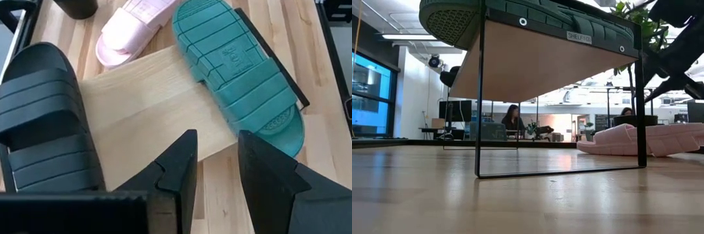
**Is the black slide @ (45,124) at a distance of less than 50cm from the tips of the gripper fingers? True or false?**
true

